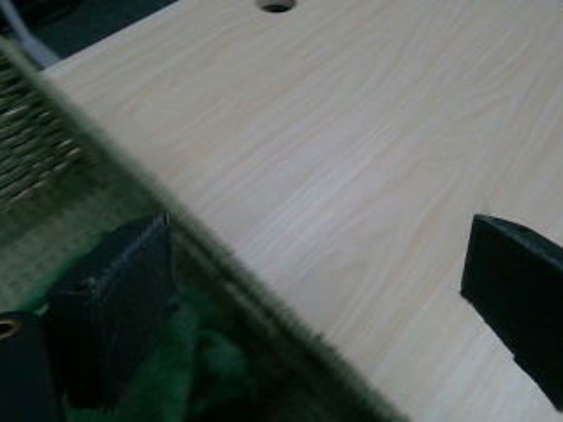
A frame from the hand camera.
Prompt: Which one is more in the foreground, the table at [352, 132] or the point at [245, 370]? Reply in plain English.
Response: the point at [245, 370]

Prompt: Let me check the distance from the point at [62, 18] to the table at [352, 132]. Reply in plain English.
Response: Approximately 170.7 cm.

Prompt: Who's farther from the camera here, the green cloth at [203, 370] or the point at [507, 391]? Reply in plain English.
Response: The point at [507, 391] is the more distant one.

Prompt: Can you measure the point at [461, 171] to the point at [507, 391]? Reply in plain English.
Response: approx 17.2 cm

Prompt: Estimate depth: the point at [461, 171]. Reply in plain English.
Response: Depth: 32.4 cm.

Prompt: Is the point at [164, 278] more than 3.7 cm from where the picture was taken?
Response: yep

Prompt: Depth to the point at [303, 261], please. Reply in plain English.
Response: Estimated at 28.0 cm.

